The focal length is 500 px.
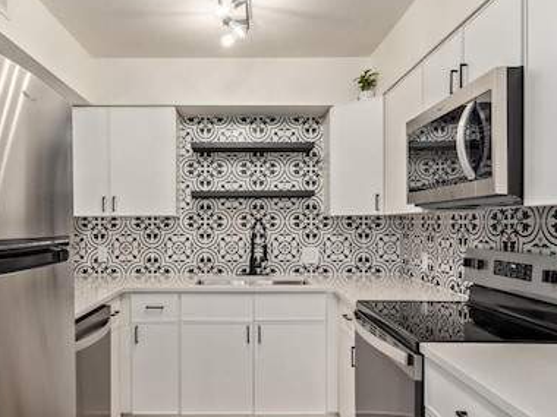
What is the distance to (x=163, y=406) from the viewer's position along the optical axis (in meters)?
2.98

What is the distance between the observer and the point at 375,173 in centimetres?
312

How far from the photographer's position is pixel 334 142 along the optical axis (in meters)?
3.27

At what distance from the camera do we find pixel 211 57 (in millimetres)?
3454

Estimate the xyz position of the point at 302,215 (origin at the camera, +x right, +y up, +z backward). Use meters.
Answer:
(0.17, -0.06, -3.69)

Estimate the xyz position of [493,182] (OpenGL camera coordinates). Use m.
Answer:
(0.66, 0.08, -1.60)

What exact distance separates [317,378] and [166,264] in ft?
4.45

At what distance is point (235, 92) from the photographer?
3.46 metres

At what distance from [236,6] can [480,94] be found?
1.21 metres

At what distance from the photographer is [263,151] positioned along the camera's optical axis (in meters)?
3.65

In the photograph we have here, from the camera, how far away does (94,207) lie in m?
3.28

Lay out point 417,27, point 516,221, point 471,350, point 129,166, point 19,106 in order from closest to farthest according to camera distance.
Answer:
1. point 19,106
2. point 471,350
3. point 516,221
4. point 417,27
5. point 129,166

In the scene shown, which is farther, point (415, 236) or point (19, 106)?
point (415, 236)

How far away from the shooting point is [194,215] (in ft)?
11.9

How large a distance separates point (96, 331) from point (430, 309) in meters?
1.55

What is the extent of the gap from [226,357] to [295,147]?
4.93 ft

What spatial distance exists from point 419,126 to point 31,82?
154 cm

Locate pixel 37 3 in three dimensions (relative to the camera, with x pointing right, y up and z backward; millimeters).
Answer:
(-1227, 1041, -2489)

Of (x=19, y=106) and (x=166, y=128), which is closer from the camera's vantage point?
(x=19, y=106)

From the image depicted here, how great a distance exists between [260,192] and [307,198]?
1.25ft

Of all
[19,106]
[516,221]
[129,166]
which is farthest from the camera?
[129,166]

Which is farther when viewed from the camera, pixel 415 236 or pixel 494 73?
pixel 415 236

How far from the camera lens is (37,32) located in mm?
2472
